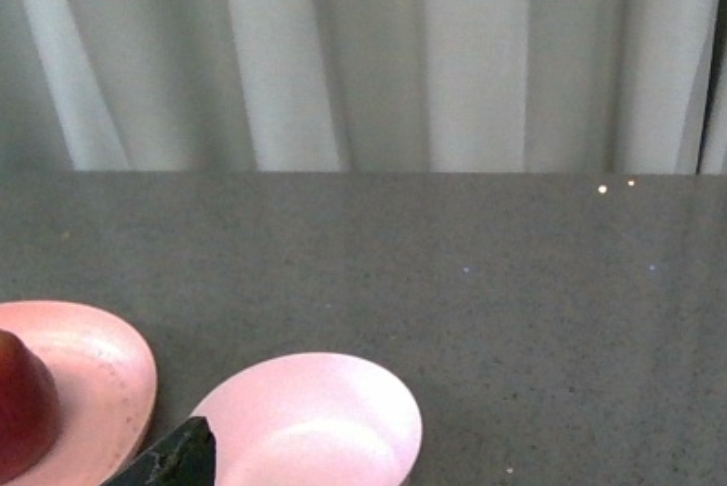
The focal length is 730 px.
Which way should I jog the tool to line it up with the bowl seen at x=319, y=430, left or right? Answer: left
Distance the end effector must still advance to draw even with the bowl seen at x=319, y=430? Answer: 25.2cm
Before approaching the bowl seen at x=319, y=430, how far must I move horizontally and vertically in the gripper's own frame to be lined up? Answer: left 9.0cm, then down 22.6cm
